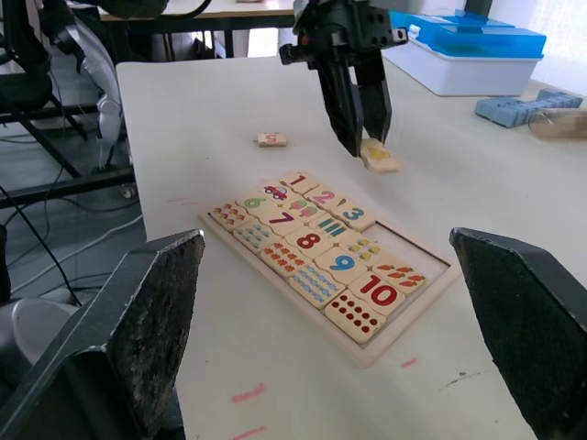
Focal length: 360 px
(1) Using the camera axes x forward, y left, z up, what are the x, y, z coordinates of the tile in metres?
Solution: (0.268, -0.013, -0.046)
